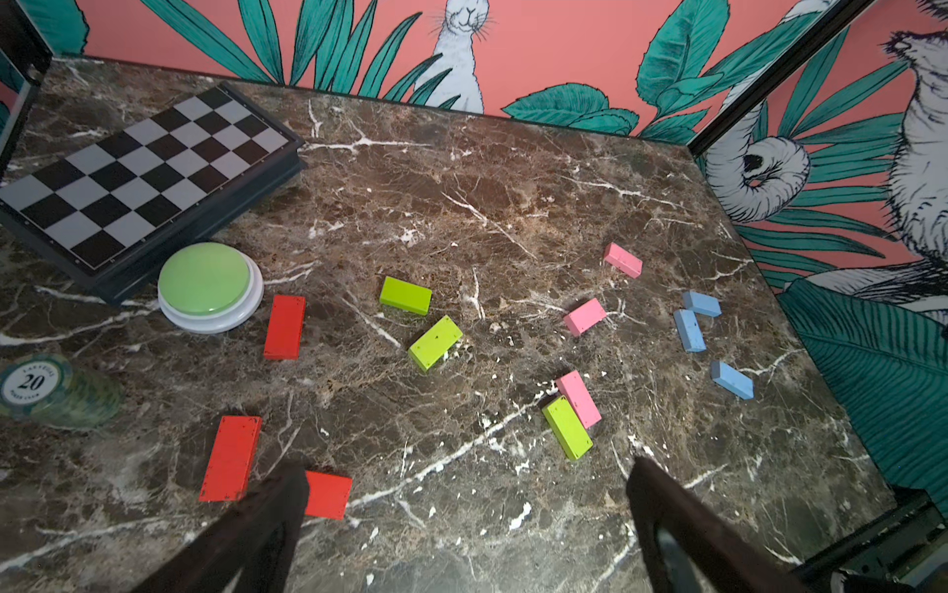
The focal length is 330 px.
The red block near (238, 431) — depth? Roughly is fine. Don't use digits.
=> Two hundred ninety millimetres
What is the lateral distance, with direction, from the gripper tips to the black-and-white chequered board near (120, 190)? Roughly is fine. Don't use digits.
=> Left by three hundred thirty-four millimetres
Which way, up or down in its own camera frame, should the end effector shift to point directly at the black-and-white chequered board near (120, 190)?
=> Up
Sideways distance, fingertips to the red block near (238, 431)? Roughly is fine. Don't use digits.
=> Left by one hundred ninety-nine millimetres
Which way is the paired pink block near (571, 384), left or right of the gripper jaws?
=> Right
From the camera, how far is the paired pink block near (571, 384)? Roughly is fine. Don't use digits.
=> Four hundred twelve millimetres
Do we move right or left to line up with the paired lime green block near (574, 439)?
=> Right
